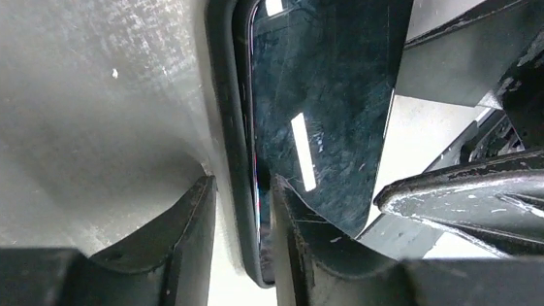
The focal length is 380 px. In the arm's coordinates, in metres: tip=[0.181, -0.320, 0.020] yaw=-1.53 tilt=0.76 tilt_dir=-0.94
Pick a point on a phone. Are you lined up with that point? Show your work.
Phone: at (321, 31)
Going straight down, the gripper lands at: (241, 185)
Error right in the picture: about 0.022 m
Error up in the picture: about 0.059 m
Picture right, in the arm's axes = (cos(yaw), sin(yaw)) = (cos(-1.53), sin(-1.53)) = (0.041, -0.999)
Picture up, in the arm's axes = (-sin(yaw), cos(yaw)) = (0.999, 0.041)
Move = error right * picture right + error up * picture up = 0.022 * (0.041, -0.999) + 0.059 * (0.999, 0.041) = (0.060, -0.020) m
Target = tip + move = (0.181, -0.320) + (0.060, -0.020) = (0.241, -0.340) m
Length of the move = sqrt(0.060^2 + (-0.020)^2) = 0.063 m
Lined up (within 0.02 m)? 0.063 >= 0.02, so no
